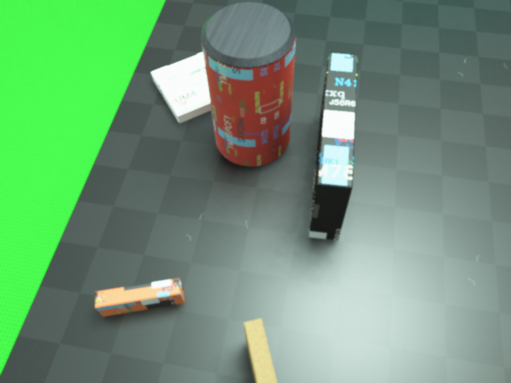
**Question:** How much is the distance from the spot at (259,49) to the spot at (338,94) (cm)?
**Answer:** 7.2 cm

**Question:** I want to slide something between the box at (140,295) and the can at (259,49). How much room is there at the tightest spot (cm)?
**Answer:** 11.6 cm

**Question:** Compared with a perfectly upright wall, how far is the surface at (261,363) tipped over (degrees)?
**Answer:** 90°

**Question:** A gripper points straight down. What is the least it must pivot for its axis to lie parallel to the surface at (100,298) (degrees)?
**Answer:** 88°

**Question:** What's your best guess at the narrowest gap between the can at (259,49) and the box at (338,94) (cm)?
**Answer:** 2.5 cm

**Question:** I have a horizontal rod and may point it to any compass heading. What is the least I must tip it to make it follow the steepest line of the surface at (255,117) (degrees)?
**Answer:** 90°

